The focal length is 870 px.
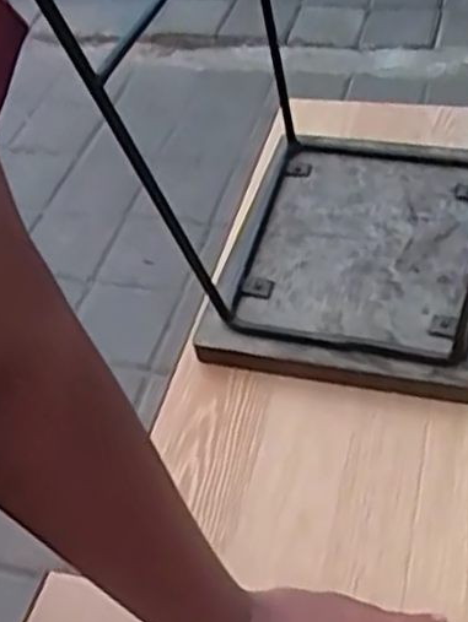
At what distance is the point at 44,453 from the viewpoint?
471 mm

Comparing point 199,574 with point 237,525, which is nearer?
point 199,574

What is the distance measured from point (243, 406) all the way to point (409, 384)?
5.53 inches

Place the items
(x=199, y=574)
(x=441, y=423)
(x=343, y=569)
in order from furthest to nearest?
(x=441, y=423), (x=343, y=569), (x=199, y=574)

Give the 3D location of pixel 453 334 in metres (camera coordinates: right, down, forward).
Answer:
(0.183, 0.019, 0.725)

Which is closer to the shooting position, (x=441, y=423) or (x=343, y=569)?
(x=343, y=569)

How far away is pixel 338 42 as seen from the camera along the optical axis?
2.48m

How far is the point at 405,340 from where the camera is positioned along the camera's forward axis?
0.72m

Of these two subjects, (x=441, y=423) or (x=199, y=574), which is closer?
(x=199, y=574)

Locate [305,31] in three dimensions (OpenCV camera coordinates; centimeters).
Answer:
(21.2, -83.3, 252.5)

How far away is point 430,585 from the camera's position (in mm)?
622

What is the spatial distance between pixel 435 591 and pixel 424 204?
1.232ft

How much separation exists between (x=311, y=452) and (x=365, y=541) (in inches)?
3.36

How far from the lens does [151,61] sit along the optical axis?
264.3cm

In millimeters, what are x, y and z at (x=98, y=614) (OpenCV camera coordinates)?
(-90, 201, 613)

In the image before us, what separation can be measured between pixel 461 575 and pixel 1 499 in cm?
33.2

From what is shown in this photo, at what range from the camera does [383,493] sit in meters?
0.67

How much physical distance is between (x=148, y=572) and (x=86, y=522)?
0.162 ft

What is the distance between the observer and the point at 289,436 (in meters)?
0.72

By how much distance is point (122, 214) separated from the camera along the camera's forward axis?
7.233 feet

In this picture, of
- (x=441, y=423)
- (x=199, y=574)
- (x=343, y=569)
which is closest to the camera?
(x=199, y=574)

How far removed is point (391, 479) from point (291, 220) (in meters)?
0.29

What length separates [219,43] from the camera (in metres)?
2.62
